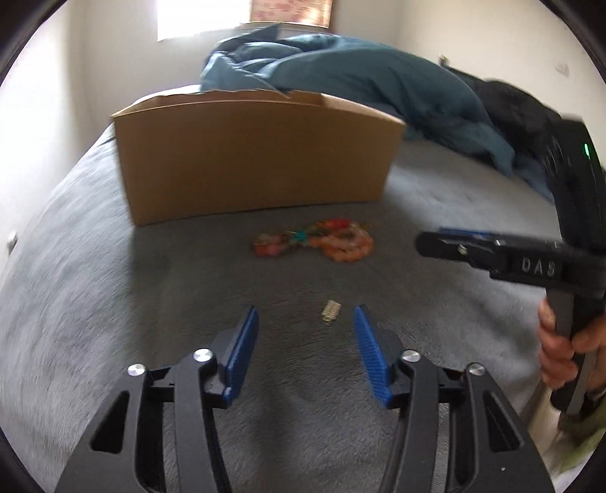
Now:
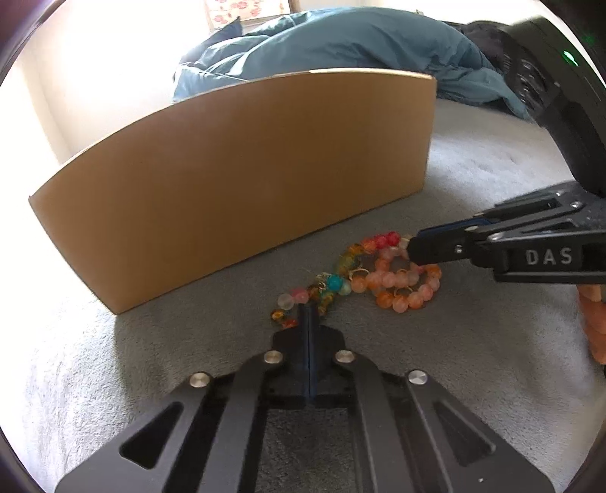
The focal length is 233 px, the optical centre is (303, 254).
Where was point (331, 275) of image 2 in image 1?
[299, 233]
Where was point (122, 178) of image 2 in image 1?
[192, 131]
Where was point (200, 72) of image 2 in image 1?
[232, 65]
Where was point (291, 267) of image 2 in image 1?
[273, 222]
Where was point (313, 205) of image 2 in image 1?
[297, 187]
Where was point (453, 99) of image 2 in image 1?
[443, 144]
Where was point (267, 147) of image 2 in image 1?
[281, 142]
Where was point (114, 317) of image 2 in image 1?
[134, 227]
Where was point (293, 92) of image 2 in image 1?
[305, 115]
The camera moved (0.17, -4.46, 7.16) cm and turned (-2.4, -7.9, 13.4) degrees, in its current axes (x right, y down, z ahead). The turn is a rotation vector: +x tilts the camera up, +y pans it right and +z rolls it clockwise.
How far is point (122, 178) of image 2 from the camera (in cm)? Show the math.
Match in image 1: (192, 131)
Lens distortion: too large to triangulate
Depth by eye: about 8.3 cm
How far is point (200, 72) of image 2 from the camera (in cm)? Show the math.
Match in image 1: (232, 65)
Lens distortion: too large to triangulate
Depth by eye: about 36.0 cm
